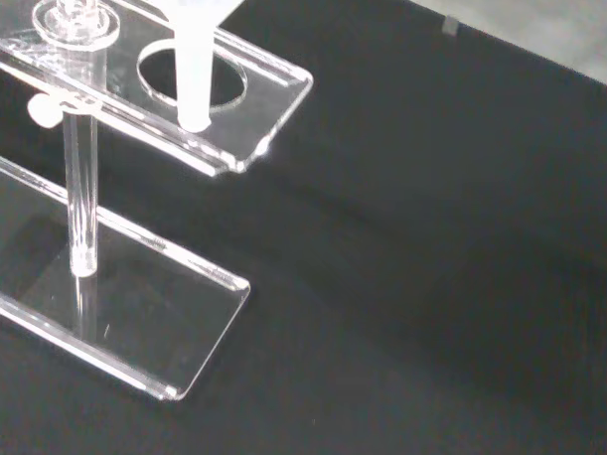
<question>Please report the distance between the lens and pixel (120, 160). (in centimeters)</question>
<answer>Roughly 47.2 centimeters.</answer>
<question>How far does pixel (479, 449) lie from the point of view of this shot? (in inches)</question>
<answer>Roughly 15.3 inches.</answer>
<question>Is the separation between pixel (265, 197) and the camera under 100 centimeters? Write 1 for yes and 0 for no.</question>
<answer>1</answer>
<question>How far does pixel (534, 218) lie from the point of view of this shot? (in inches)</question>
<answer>Roughly 21.8 inches.</answer>
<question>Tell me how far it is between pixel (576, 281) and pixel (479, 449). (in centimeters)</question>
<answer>Roughly 19.6 centimeters.</answer>
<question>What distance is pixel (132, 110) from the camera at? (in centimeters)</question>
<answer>Roughly 23.9 centimeters.</answer>
